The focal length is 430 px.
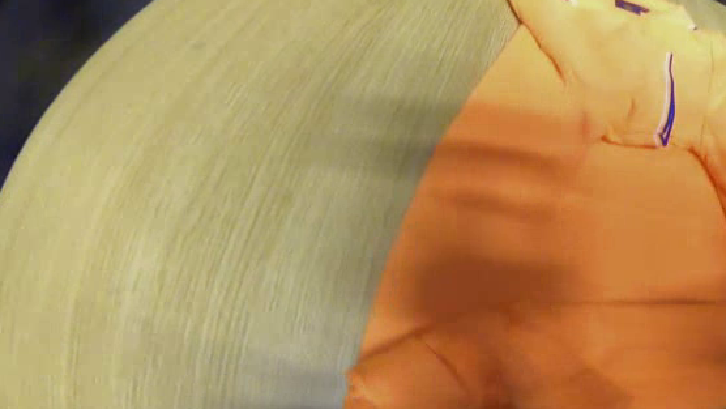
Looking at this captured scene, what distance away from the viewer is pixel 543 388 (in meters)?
0.167

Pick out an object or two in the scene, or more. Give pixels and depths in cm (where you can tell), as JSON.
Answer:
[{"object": "orange shirt", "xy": [593, 247], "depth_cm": 21.7}, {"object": "pale wooden desk", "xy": [162, 221]}]

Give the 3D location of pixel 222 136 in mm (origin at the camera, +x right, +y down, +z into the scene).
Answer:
(-106, -57, 290)

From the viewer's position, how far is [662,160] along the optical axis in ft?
0.811

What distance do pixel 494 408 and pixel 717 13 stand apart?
0.611m

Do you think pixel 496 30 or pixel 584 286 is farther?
pixel 496 30

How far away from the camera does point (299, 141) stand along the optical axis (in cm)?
27.9

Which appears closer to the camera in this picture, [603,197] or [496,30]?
[603,197]

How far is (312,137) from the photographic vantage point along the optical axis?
0.279 meters

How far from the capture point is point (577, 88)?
28.5 centimetres

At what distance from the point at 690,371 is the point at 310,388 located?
204 millimetres

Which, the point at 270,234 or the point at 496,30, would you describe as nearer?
the point at 270,234

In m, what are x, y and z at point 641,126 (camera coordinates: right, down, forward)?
(0.202, -0.077, 0.261)

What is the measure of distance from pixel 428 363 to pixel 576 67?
0.281 m

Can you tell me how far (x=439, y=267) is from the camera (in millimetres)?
222

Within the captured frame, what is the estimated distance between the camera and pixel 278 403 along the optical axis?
196 millimetres

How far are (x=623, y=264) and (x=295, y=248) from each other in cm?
19.5

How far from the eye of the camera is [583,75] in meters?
0.291
